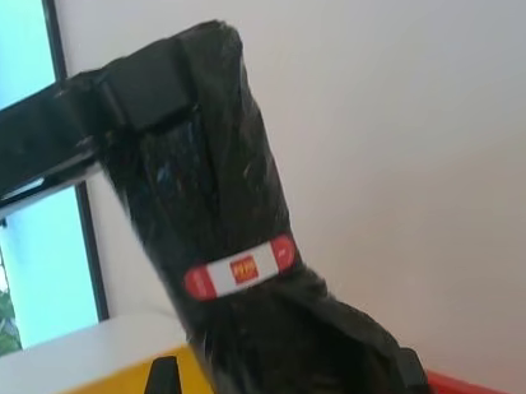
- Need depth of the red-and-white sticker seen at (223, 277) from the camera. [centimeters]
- 15.8 cm
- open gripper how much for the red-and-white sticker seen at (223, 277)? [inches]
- 0.5 in
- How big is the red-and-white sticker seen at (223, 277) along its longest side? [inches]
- 1.5 in
